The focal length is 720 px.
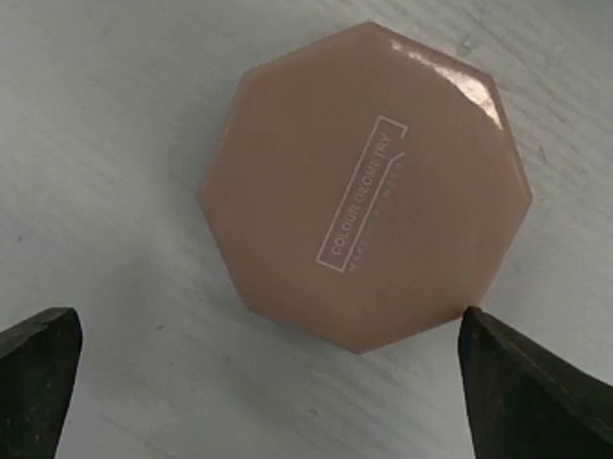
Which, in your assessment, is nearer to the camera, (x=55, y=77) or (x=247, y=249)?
(x=247, y=249)

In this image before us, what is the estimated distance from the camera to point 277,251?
146mm

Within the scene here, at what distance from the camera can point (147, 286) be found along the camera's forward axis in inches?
6.98

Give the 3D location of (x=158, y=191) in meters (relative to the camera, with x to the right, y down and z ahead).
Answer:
(-0.036, -0.009, 0.172)

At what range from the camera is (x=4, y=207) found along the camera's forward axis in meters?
0.173

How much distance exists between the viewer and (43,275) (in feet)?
0.580

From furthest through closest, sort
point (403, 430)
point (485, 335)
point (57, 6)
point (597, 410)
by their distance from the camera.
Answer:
1. point (403, 430)
2. point (57, 6)
3. point (485, 335)
4. point (597, 410)

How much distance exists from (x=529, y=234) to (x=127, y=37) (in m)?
0.106

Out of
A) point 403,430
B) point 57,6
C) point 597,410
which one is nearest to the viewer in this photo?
point 597,410

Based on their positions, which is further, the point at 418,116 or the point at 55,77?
the point at 55,77

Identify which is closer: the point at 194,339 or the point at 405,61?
the point at 405,61

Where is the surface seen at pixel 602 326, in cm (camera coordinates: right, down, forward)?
(7.4, 2.4, 17.9)

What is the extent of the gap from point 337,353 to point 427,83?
75mm

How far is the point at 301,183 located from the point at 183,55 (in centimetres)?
4.7

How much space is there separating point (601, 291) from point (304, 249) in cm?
8.0

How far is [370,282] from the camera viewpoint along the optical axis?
0.483 ft

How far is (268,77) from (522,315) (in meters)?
0.089

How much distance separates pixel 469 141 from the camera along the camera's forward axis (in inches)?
5.54

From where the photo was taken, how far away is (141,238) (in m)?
0.175

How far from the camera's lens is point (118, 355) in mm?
181

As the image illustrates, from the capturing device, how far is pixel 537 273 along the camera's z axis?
17.6 centimetres

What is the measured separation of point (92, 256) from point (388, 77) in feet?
0.282

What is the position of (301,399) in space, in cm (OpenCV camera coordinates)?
(-0.1, 4.4, 18.4)
